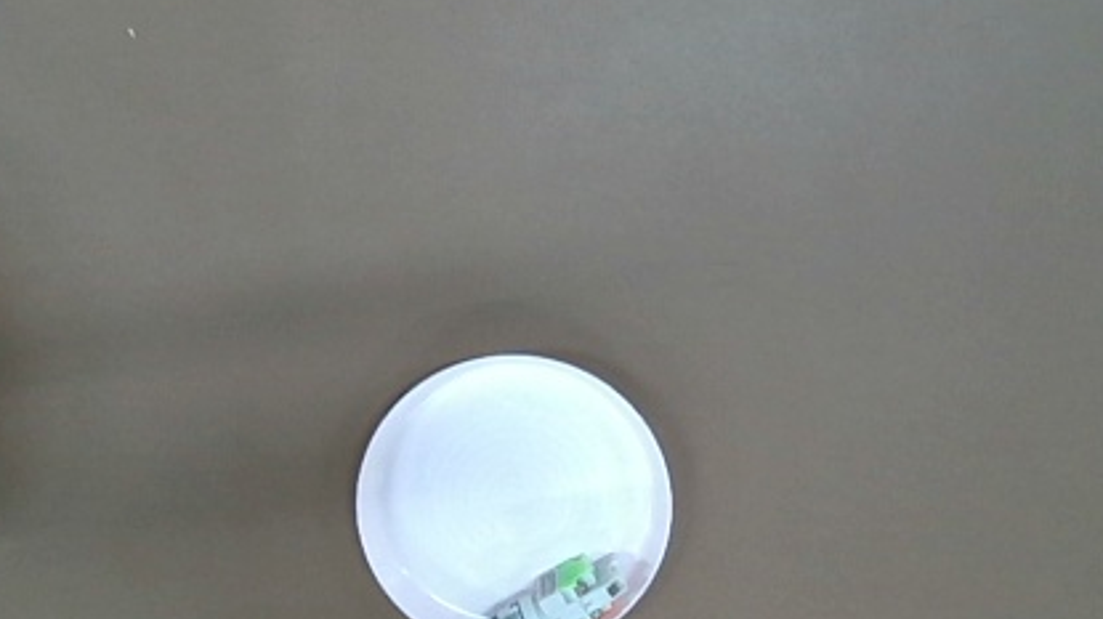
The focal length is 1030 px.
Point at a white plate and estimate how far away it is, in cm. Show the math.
Location: (511, 468)
Opposite edges: (364, 552), (654, 446)
Size in pixels = √((654 − 364)² + (552 − 446)²) = 309 px
Real size ≈ 18.2 cm
Distance = focal length × real size ÷ size in pixels = 1030 × 18.2 ÷ 309 = 60.7 cm
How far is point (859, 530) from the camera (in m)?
0.616
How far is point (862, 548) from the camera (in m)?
0.618
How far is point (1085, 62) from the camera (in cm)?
57.2
